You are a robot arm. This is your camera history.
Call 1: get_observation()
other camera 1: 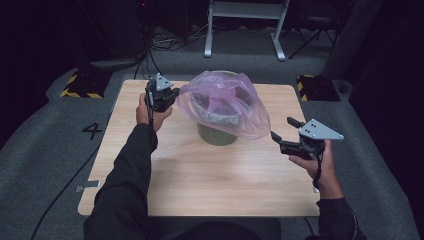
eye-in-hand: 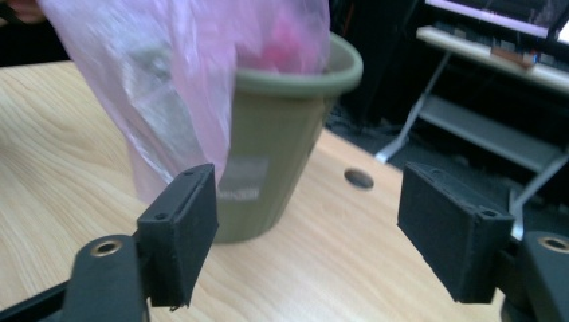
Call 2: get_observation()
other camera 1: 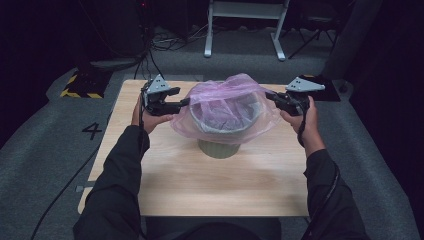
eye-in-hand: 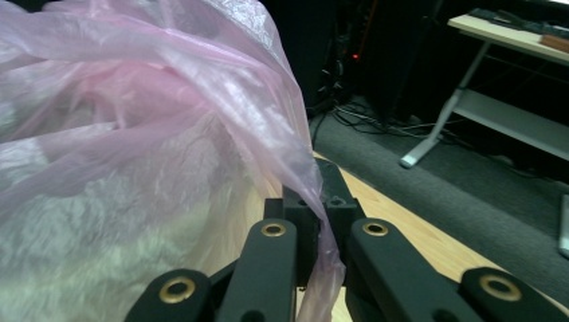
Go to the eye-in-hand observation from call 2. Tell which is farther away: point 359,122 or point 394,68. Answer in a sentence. Point 359,122 is deeper.
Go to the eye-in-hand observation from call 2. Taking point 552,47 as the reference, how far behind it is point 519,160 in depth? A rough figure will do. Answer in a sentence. Point 519,160 is 28 inches farther back.
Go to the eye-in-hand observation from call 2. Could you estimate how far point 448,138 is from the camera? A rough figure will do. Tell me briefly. Roughly 74 inches.
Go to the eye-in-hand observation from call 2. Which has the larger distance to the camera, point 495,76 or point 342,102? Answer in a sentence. Point 342,102 is the farther one.
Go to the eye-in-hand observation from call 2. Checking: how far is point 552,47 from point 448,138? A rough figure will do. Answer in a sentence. They're about 36 inches apart.
